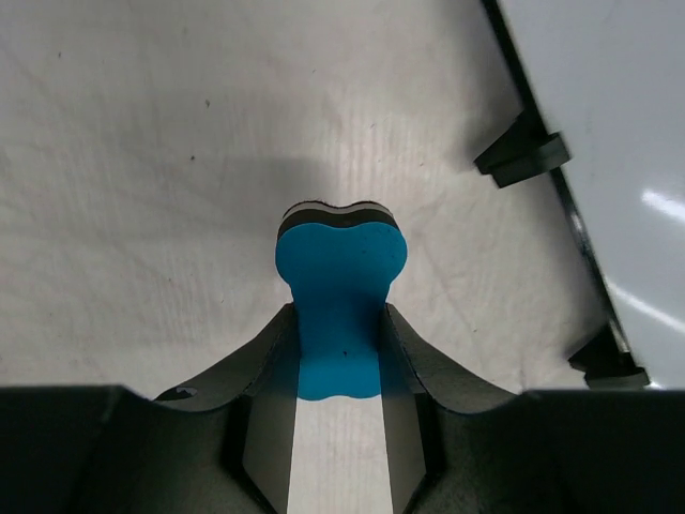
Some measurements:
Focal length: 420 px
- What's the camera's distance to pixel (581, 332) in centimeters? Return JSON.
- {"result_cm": 25.5}
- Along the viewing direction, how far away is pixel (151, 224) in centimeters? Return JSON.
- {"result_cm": 18.2}
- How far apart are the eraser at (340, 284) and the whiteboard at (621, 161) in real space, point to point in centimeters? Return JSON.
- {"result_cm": 13.3}
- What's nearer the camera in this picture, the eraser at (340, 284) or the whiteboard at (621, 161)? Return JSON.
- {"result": "eraser"}
